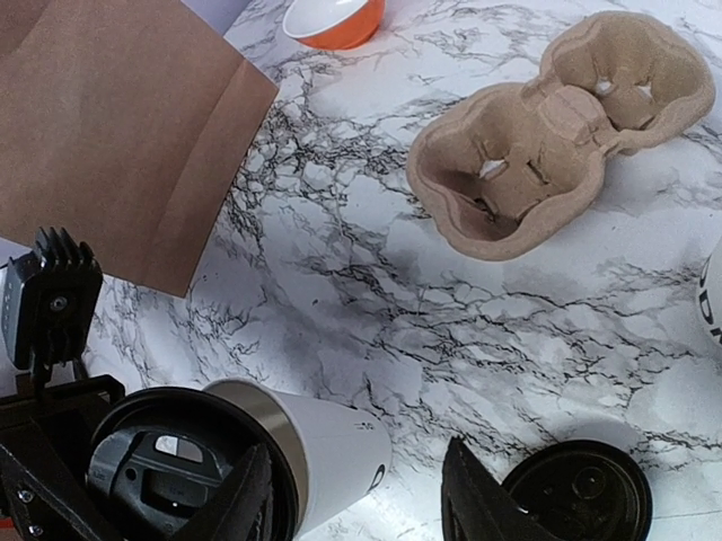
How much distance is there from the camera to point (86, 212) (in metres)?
0.276

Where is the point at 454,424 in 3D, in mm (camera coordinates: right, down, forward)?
(62, 96, 219)

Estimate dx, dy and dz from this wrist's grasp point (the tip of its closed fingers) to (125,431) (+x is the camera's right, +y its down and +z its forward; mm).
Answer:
(-78, 4, 16)

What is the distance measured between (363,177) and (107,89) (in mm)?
233

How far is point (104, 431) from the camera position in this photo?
0.392 feet

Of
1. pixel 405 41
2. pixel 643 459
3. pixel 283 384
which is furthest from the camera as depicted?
pixel 405 41

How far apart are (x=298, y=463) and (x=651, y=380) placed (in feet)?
0.627

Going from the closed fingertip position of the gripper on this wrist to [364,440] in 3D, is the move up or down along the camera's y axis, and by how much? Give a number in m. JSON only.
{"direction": "down", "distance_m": 0.043}

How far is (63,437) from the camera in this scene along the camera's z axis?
12.8cm

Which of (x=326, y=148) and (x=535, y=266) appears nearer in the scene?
(x=535, y=266)

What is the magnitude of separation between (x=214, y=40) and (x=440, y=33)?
0.219 m

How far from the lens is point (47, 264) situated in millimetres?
104

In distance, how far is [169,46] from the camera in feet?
0.949

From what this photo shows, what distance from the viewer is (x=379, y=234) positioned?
287 millimetres

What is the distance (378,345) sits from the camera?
260mm

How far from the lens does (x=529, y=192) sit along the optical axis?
232mm

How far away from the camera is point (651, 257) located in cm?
18.5

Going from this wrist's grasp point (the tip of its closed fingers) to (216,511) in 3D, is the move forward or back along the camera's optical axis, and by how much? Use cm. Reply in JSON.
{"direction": "back", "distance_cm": 3.1}

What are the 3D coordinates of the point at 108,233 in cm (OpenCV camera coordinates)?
(-21.6, -3.0, 29.9)

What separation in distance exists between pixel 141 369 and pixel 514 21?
0.528m

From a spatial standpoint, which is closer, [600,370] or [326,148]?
[600,370]

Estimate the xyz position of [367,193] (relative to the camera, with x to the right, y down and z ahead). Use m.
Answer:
(0.012, -0.058, 0.304)

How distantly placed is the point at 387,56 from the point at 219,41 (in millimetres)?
168

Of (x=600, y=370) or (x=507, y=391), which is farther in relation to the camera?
(x=507, y=391)

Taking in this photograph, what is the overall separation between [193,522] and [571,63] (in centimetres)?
29.3

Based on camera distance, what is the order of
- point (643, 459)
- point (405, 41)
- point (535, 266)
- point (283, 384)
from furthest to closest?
point (405, 41), point (283, 384), point (535, 266), point (643, 459)

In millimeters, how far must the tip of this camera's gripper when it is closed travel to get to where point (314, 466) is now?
56
